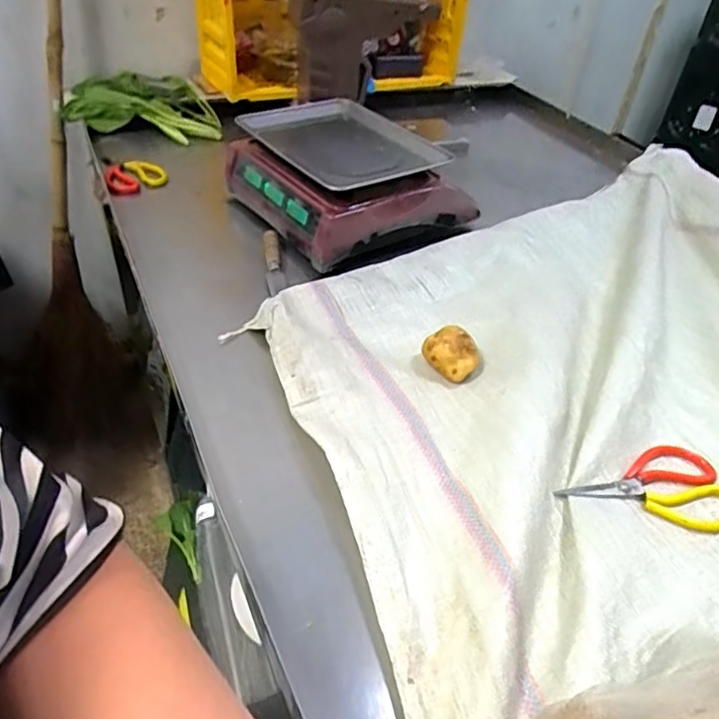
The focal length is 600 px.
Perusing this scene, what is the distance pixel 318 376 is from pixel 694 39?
1975 mm

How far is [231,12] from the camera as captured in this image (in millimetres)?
1283

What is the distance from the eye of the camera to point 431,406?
0.722 m

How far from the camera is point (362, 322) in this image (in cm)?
82.8

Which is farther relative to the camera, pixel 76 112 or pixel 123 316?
pixel 123 316

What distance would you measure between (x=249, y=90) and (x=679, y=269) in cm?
94.8

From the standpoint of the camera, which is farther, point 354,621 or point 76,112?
point 76,112

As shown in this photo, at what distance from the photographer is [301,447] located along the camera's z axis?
2.189 feet

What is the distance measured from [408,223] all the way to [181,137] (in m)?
0.599

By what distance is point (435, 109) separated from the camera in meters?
1.507

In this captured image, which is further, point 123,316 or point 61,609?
point 123,316

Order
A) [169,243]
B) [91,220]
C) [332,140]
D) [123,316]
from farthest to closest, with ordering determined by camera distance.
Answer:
1. [123,316]
2. [91,220]
3. [169,243]
4. [332,140]

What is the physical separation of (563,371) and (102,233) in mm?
1209

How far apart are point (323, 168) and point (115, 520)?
71.0cm

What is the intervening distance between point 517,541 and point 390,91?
1.188 meters

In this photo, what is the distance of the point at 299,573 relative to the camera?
21.62 inches

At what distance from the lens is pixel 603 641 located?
19.21 inches

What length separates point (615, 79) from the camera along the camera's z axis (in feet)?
6.626

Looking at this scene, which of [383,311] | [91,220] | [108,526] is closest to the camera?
[108,526]

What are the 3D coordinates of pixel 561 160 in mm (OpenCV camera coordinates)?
(520, -512, 1535)

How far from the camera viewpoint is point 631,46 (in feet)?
6.353

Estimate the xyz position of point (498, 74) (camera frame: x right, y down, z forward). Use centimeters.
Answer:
(35.7, -73.5, 153.9)

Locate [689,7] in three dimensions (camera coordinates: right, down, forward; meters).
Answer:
(1.036, -1.107, 1.876)
